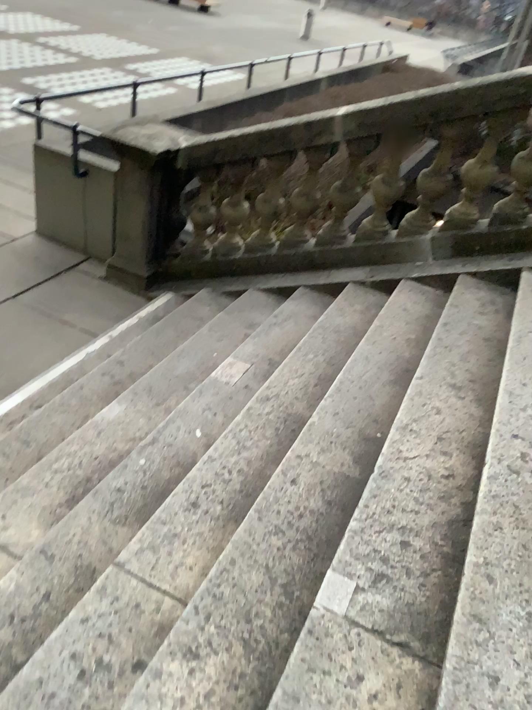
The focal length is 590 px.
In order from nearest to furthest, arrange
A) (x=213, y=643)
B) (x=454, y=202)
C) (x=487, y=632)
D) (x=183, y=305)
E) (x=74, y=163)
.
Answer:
1. (x=487, y=632)
2. (x=213, y=643)
3. (x=454, y=202)
4. (x=183, y=305)
5. (x=74, y=163)

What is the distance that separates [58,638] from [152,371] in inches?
69.2

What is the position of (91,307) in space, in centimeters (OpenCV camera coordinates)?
(-128, -29, 431)

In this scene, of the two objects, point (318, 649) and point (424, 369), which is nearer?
point (318, 649)

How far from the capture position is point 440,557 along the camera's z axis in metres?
1.71

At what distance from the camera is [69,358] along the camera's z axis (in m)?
3.73

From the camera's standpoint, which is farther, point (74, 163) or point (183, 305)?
point (74, 163)

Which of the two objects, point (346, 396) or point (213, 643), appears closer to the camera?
point (213, 643)

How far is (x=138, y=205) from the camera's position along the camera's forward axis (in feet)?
14.1

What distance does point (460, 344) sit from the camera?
9.23 feet

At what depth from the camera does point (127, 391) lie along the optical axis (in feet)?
10.1

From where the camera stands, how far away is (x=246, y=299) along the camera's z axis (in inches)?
160

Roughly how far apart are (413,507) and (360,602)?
0.42 meters

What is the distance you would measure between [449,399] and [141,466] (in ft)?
4.23

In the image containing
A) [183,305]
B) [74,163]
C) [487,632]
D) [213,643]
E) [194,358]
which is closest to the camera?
[487,632]

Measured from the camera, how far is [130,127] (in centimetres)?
399

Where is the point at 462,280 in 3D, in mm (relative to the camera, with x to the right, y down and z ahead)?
(1189, -404, 3529)

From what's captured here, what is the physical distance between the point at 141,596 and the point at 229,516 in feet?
1.43

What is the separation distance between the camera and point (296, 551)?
182 cm

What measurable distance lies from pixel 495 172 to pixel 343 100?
1.01 meters

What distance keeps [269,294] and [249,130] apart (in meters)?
1.09

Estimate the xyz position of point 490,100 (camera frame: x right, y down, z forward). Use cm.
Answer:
(125, -137, 325)

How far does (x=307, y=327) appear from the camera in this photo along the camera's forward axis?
341 cm
